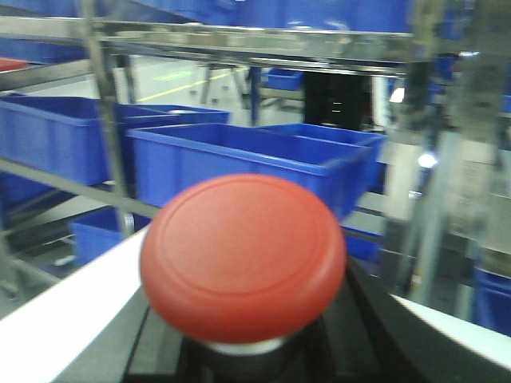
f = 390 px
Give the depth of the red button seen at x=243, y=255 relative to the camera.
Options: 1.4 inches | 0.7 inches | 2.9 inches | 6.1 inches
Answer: 2.9 inches
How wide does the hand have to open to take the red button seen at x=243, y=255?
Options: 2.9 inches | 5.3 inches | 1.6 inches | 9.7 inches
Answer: 1.6 inches
